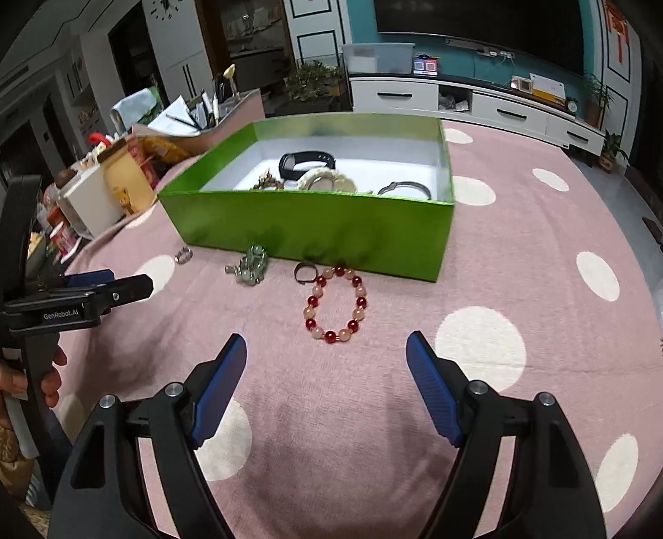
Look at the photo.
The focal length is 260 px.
How far away does the spot at pixel <307, 100> sit from the point where this was shot, in inches? -> I'd estimate 63.0 in.
How far away does the spot at pixel <419, 446> sit from the point where this was shot, in inches? -> I'd estimate 4.7 in.
How far away does the spot at pixel <152, 358> sit from the point where this was shot, in inches? -> I'd estimate 7.0 in.
How far away does the spot at pixel <305, 94> sit from the point where this was shot, in inches? -> I'd estimate 64.8 in.
How far away does the spot at pixel <512, 155> sit from the point where this was shot, in inches? -> I'd estimate 13.3 in.
How far away does the spot at pixel <399, 170> sit from the point where this was shot, in inches? -> I'd estimate 12.4 in.
Is the spot at pixel <391, 90> in excess of 100 in from the lens? -> no
How far off is the spot at pixel <399, 170> from the spot at pixel <419, 446>, in inches? -> It's about 12.1 in.
